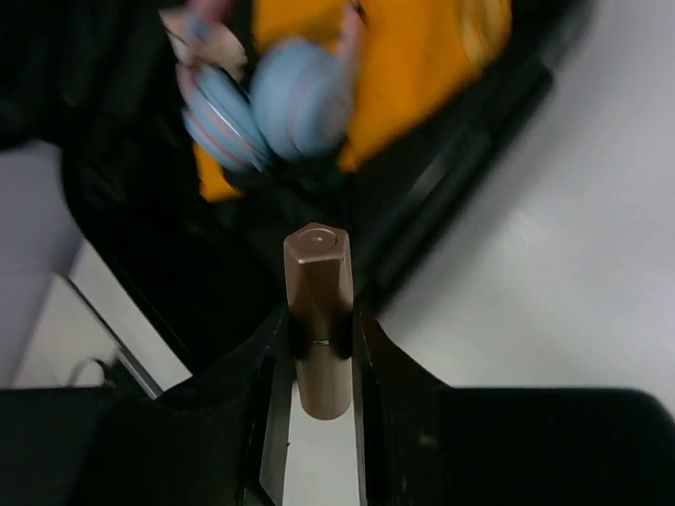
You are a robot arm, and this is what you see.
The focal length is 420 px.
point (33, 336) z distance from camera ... 66.0 cm.
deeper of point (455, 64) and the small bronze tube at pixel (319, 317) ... Point (455, 64).
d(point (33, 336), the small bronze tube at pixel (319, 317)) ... 72.7 cm.
